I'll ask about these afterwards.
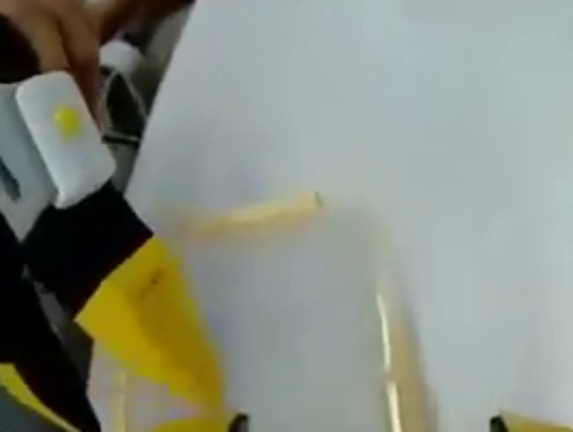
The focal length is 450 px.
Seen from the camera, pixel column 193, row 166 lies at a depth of 31.6 centimeters.
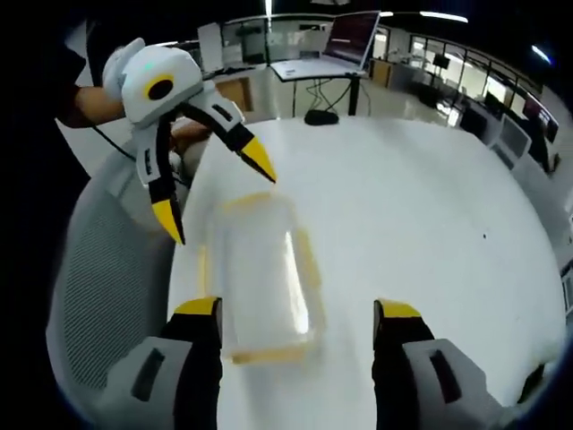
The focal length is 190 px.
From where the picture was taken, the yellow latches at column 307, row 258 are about 24.2 centimeters away.
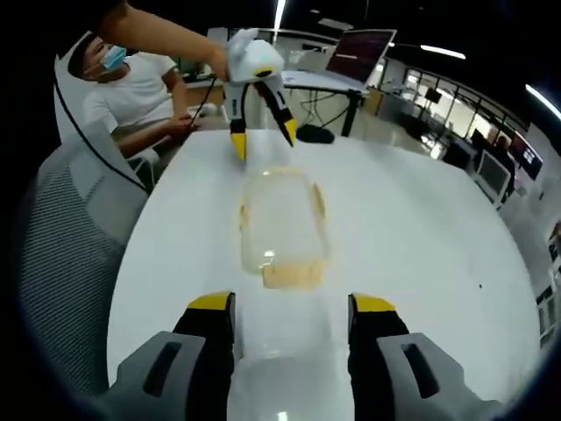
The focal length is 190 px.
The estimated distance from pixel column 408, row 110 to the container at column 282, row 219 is 517.5 centimeters.
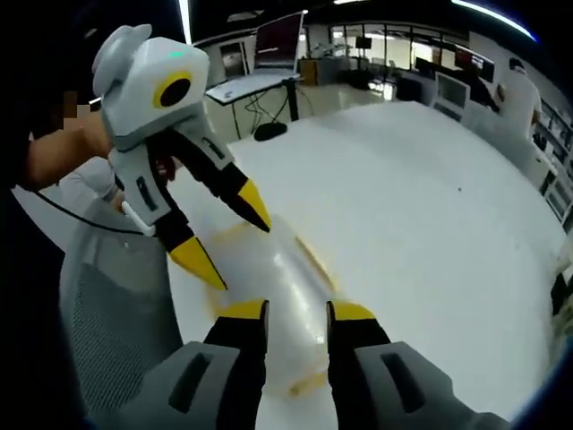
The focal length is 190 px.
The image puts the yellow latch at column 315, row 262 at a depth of 24.7 centimeters.
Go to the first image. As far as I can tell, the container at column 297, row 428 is 19.8 centimeters from the camera.
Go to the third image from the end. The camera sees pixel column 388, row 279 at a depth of 22.2 centimeters.
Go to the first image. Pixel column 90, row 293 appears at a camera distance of 9.7 centimeters.
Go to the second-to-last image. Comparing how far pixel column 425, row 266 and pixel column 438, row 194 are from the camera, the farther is pixel column 438, row 194.
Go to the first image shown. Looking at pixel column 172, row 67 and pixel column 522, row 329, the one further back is pixel column 172, row 67.
